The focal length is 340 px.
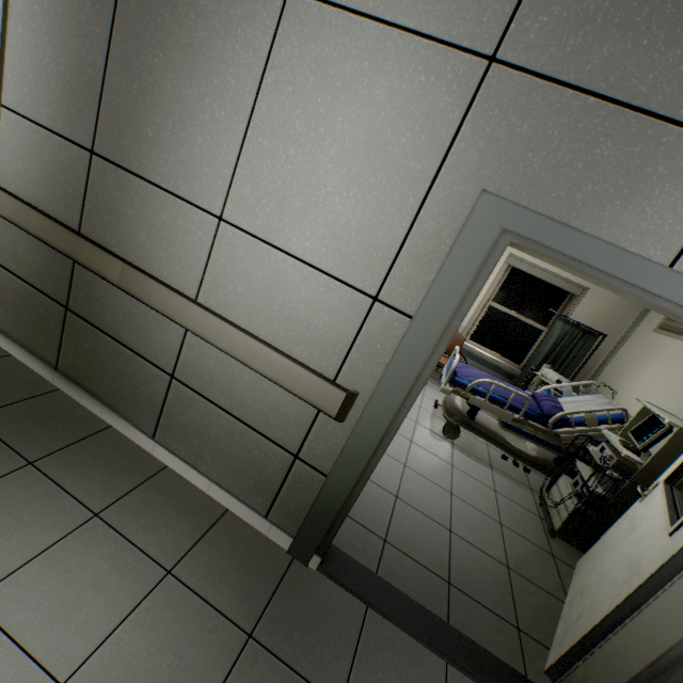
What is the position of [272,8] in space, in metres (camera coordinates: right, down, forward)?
(-0.30, -1.45, 1.48)

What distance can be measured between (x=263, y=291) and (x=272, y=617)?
5.43ft

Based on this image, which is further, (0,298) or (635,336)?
(635,336)

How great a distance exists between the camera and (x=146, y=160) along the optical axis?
6.05 feet

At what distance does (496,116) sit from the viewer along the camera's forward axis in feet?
4.30

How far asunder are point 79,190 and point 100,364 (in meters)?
1.08

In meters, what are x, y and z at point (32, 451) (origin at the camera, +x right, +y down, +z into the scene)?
(-1.77, 0.63, 1.95)

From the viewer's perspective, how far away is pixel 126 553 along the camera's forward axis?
1.70 meters

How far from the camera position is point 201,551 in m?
1.86

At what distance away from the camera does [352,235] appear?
1.58m

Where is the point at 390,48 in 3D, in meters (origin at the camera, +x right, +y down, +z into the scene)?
(0.20, -1.18, 1.38)

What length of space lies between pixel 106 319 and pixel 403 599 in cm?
254

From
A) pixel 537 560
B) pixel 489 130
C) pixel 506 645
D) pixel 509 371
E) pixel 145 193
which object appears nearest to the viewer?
pixel 489 130

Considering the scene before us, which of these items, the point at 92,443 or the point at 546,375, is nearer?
the point at 92,443

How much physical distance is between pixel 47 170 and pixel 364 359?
225 centimetres

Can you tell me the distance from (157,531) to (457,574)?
6.66ft

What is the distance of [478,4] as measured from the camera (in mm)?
1258

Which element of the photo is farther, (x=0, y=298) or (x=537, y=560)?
(x=537, y=560)

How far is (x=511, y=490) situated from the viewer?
12.5 ft

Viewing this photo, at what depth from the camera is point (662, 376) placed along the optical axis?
13.7ft

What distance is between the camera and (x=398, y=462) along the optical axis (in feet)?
11.1

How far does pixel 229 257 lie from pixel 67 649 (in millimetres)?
1776

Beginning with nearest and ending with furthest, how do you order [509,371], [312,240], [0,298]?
1. [312,240]
2. [0,298]
3. [509,371]
